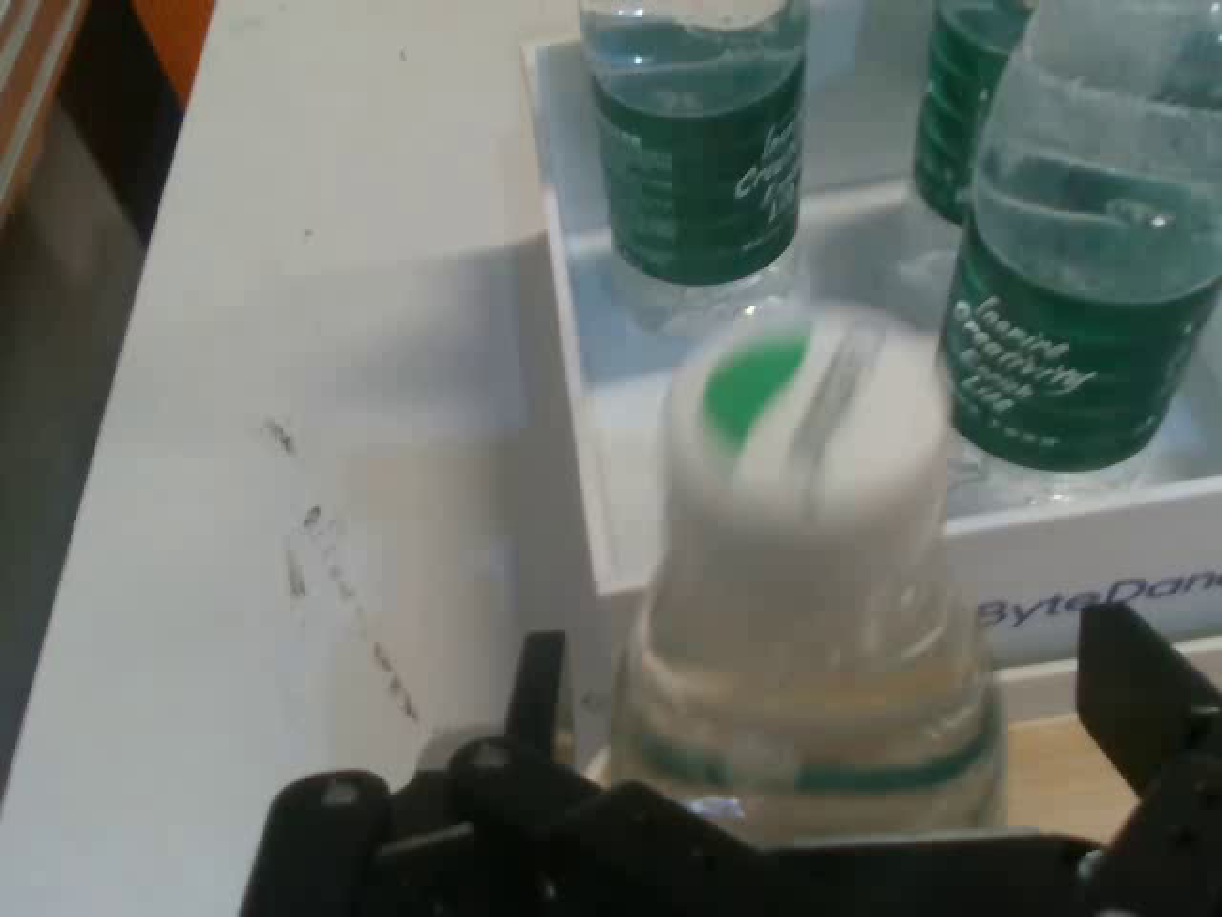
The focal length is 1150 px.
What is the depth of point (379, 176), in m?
0.45
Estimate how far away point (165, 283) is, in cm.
42.6
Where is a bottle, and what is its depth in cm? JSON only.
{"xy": [697, 77], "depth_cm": 29.8}
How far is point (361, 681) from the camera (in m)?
0.32
